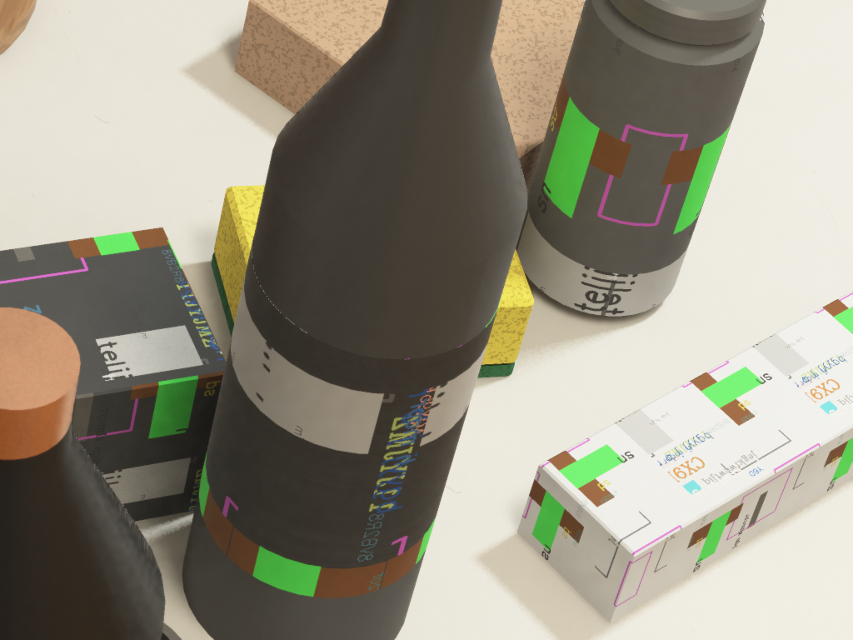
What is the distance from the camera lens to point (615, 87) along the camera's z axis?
1114 mm

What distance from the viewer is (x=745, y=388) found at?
3.702 feet

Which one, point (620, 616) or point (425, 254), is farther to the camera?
point (620, 616)

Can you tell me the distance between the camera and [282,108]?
1238 millimetres

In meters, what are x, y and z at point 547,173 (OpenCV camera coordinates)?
(0.043, -0.052, 1.162)

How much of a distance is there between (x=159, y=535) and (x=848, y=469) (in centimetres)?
24.9

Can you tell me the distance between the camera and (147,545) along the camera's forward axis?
2.505ft

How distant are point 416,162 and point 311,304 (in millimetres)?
59

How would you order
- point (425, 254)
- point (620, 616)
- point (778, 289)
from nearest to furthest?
point (425, 254) < point (620, 616) < point (778, 289)

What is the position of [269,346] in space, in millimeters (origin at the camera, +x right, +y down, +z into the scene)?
(-46, 8, 961)

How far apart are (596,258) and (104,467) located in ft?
0.693

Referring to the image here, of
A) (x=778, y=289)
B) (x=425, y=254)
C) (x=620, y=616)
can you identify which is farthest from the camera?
(x=778, y=289)

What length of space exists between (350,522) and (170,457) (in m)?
0.091

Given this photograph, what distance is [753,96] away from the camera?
129.8 centimetres

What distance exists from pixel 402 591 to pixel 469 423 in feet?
0.373

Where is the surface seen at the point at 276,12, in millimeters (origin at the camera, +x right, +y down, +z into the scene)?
(-56, -115, 1218)

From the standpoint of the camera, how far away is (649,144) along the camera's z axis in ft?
3.690

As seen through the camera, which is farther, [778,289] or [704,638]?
[778,289]

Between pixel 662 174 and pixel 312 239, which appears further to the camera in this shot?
pixel 662 174

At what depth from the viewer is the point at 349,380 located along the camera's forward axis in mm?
952

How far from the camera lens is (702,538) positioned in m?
1.097

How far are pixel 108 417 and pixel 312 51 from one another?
0.748 ft

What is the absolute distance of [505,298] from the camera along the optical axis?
113.3 cm
